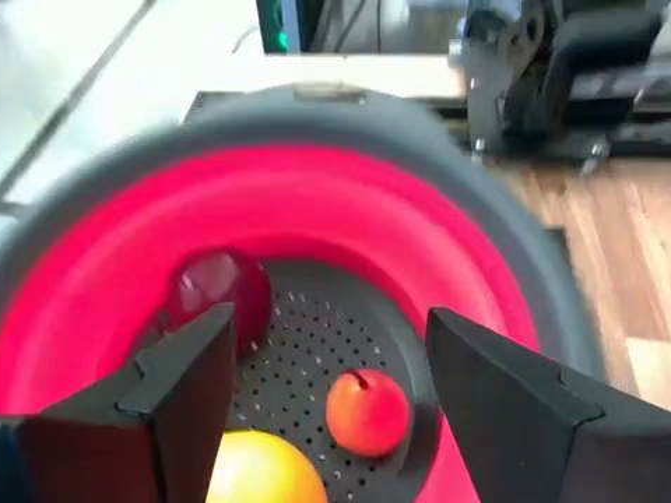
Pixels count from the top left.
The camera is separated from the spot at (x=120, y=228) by 7 inches.
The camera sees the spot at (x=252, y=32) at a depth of 91 inches.
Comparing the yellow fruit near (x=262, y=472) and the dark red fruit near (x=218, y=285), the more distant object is the dark red fruit.
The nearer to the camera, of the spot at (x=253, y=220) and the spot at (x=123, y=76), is the spot at (x=253, y=220).
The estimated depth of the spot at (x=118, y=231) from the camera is 7 inches.
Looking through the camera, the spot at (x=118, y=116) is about 76 inches away.
